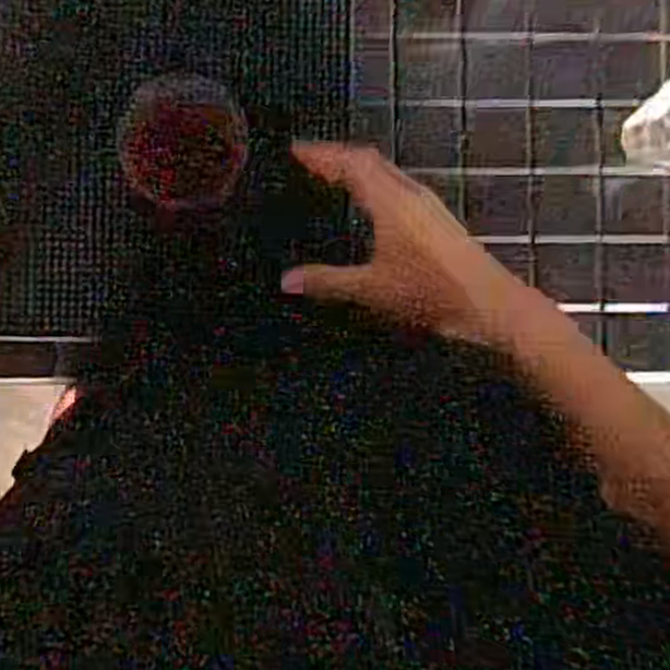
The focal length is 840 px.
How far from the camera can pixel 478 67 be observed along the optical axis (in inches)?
25.27

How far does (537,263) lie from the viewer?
66.6cm

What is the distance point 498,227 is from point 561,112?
9.6cm

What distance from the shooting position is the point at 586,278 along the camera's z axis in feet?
2.188

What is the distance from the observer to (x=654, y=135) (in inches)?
25.06

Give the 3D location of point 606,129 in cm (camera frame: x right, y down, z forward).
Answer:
(19.7, -15.5, 64.3)

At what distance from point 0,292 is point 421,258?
291mm

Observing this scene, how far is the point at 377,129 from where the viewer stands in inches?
24.78

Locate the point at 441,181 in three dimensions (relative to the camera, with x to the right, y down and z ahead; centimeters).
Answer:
(7.9, -11.9, 64.9)

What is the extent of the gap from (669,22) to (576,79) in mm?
84

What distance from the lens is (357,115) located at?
2.043ft

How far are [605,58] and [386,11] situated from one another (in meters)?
0.169

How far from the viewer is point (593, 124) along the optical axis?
644 millimetres

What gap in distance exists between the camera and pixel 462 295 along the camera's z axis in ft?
1.711

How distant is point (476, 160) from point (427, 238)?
14.5 cm

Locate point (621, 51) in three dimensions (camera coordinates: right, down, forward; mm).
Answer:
(213, -217, 653)

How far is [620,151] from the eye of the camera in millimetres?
643
